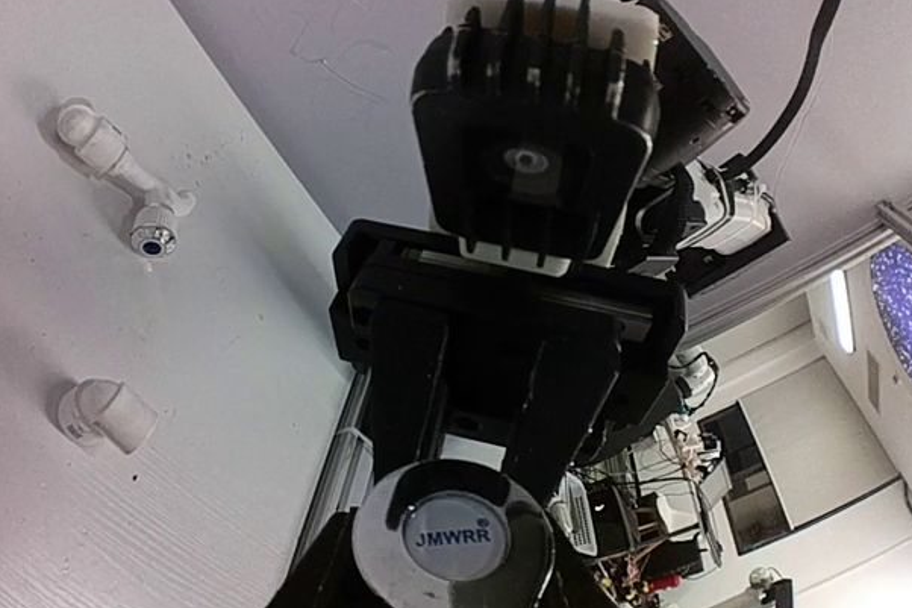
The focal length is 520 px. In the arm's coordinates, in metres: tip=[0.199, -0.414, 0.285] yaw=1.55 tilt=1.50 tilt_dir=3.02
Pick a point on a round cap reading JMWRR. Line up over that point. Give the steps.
Round cap reading JMWRR: at (452, 551)
Spot straight below the gripper: (29, 597)
Gap right in the picture ≈ -0.012 m (measured parallel to the ground, though from here the point appears right of the landing spot)
Gap up in the picture ≈ -0.012 m (measured parallel to the ground, though from here the point appears above the landing spot)
Picture right, in the arm's axes = (cos(yaw), sin(yaw)) = (cos(1.55), sin(1.55)) = (0.021, 1.000)
Picture up, in the arm's axes = (-sin(yaw), cos(yaw)) = (-1.000, 0.021)
Move = gap right * picture right + gap up * picture up = -0.012 * (0.021, 1.000) + (-0.012) * (-1.000, 0.021) = (0.012, -0.012) m
Goal = tip + move = (0.199, -0.414) + (0.012, -0.012) = (0.211, -0.426) m
Distance to move = sqrt(0.012^2 + (-0.012)^2) = 0.017 m
Lined up before moving (within 0.02 m)? 0.017 < 0.02, so yes
